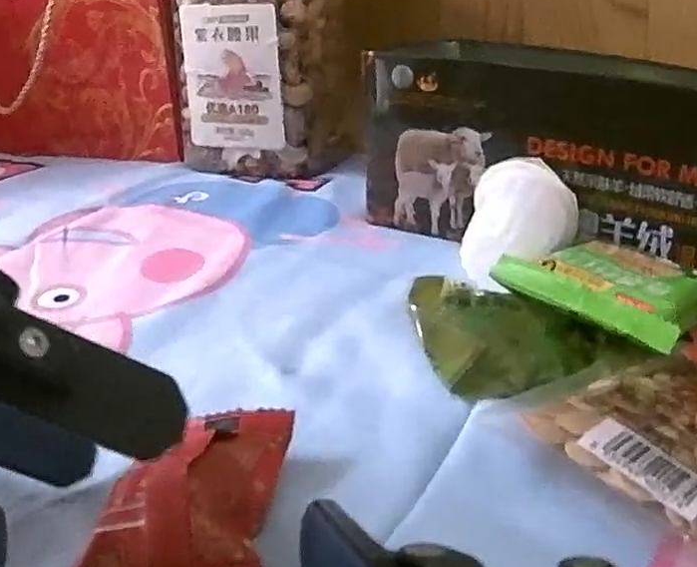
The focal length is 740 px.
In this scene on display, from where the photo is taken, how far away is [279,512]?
17.5 centimetres

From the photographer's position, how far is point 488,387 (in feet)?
0.706

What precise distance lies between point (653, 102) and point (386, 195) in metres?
0.134

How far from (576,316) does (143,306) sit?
0.521ft

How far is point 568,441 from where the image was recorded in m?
0.182

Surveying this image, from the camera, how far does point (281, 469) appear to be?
0.625 feet

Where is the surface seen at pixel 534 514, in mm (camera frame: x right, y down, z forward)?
(48, 55, 174)

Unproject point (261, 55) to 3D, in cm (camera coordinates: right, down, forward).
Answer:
(-4.5, -13.0, 41.0)

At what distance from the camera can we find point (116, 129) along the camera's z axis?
0.484 m

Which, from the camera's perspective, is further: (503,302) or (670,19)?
(670,19)

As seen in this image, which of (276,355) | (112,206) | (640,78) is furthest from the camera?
(112,206)

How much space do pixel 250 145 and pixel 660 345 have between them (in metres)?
0.285

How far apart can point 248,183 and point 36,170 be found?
0.157 metres

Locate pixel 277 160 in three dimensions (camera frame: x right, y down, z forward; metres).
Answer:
(-0.040, -0.073, 0.436)

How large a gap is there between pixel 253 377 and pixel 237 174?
23.9 cm

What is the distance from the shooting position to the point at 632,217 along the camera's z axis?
0.293 meters

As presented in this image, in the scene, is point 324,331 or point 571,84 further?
point 571,84

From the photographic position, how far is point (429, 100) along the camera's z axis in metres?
0.323

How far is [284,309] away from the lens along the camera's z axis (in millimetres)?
273

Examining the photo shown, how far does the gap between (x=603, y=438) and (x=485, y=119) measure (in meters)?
0.171

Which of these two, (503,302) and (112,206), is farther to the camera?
(112,206)

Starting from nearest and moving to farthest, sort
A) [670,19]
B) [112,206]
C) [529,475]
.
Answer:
[529,475] → [112,206] → [670,19]

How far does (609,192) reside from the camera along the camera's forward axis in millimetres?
295
